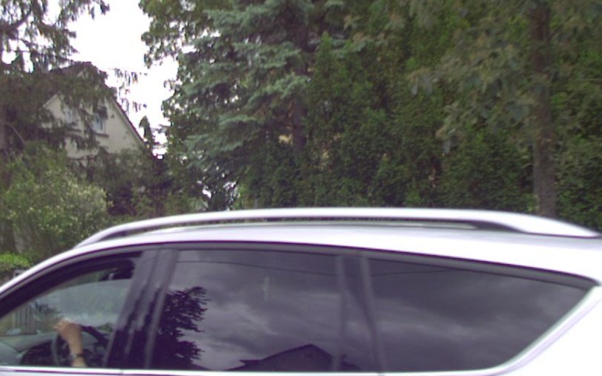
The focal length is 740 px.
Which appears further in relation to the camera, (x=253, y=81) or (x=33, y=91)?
(x=33, y=91)

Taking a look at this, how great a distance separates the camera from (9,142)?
23.9 m

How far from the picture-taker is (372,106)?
994cm

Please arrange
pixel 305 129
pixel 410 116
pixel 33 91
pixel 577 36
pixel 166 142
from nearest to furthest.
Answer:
pixel 577 36 → pixel 410 116 → pixel 305 129 → pixel 33 91 → pixel 166 142

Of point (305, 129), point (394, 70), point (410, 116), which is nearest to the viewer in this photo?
point (410, 116)

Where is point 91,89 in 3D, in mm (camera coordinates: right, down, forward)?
(-6621, -3034, 22952)

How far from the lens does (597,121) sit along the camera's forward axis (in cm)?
948

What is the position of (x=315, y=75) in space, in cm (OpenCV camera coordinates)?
(13, -137, 969)

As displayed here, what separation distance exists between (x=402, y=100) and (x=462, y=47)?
16.7ft

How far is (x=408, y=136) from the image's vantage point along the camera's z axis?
9.62 metres

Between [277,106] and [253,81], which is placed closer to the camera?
[253,81]

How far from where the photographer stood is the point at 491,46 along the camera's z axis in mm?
5482

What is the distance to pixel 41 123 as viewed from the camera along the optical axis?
24.3 m

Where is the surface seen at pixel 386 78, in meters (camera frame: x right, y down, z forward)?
(1.13, -1.46, 10.86)

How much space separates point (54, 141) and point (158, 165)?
657 centimetres

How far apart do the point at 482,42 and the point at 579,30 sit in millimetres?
578

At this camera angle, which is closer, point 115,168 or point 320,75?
point 320,75

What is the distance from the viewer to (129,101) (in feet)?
80.4

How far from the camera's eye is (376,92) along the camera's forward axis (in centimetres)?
992

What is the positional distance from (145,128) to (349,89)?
68.2ft

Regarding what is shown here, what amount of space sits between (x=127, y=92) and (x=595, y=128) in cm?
1953

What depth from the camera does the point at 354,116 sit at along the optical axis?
9679mm

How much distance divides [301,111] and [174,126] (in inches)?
695
